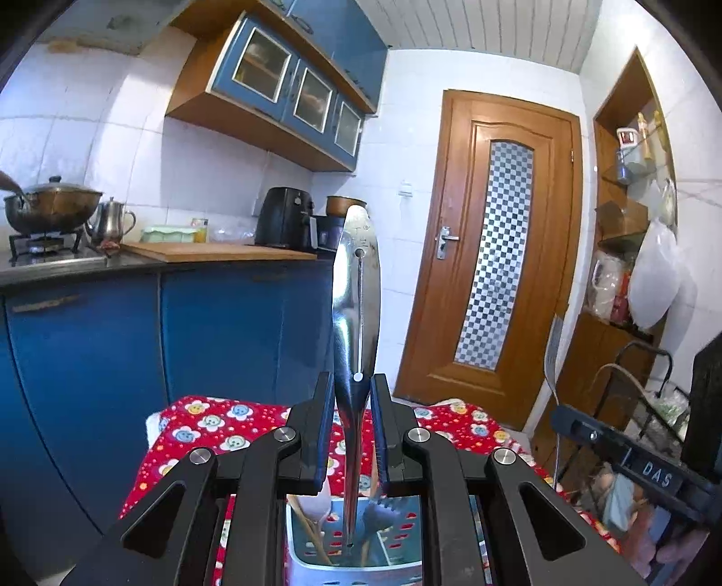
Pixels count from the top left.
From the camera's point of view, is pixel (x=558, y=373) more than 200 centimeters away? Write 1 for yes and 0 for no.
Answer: 0
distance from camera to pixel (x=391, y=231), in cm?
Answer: 155.3
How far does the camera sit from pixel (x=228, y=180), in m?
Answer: 1.115
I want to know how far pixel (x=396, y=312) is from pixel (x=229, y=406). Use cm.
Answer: 129.2
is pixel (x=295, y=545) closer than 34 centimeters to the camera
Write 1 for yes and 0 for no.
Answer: 1
